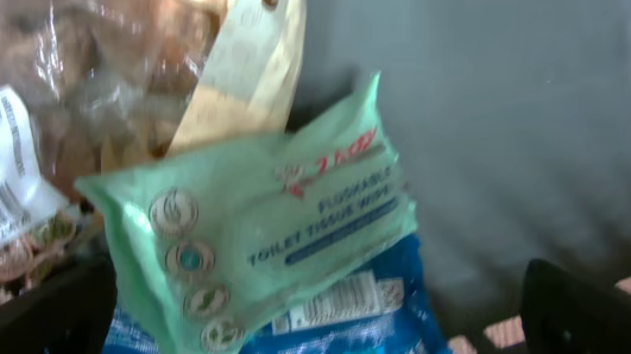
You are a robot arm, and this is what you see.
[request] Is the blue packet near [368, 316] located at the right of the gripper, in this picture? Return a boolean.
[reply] true
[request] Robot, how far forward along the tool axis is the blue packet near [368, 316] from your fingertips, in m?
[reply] 0.037 meters
